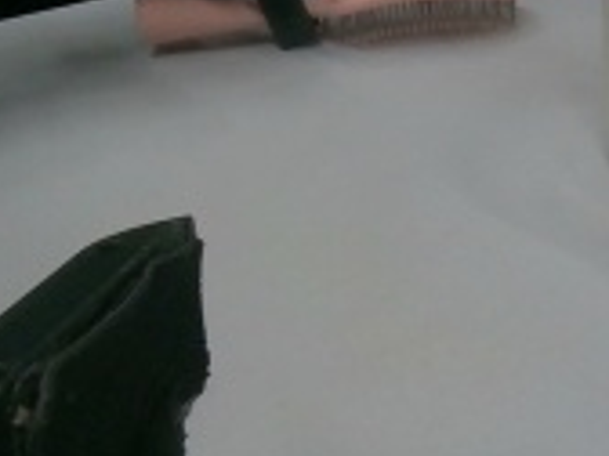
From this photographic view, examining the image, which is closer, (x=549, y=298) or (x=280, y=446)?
(x=280, y=446)

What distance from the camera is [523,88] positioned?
1.260 feet

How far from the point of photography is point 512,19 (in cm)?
46.9

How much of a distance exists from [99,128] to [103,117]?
0.51 inches

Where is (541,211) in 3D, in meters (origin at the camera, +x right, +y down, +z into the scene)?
(0.090, -0.006, 0.290)

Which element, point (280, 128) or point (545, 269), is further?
point (280, 128)

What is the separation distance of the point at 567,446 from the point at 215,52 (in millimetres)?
350

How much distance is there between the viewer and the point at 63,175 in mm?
376

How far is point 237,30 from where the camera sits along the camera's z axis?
0.492 meters

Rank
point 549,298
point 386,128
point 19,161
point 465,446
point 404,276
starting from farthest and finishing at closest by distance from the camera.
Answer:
point 19,161 > point 386,128 > point 404,276 > point 549,298 > point 465,446

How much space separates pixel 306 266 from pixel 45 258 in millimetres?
103

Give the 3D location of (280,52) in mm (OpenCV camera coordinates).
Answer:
(-12, -103, 471)

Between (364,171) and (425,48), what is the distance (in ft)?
0.465

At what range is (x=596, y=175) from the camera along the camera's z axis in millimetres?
305

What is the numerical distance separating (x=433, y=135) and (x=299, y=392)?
6.43 inches

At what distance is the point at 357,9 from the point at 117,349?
0.396m

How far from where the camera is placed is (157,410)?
8.5cm

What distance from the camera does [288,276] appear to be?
0.926 ft

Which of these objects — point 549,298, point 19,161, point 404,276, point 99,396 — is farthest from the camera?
point 19,161

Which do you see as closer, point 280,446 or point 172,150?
point 280,446

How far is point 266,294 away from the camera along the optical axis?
10.88 inches

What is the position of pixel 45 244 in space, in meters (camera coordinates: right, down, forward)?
(-0.098, 0.006, 0.328)

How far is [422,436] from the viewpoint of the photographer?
21.1cm
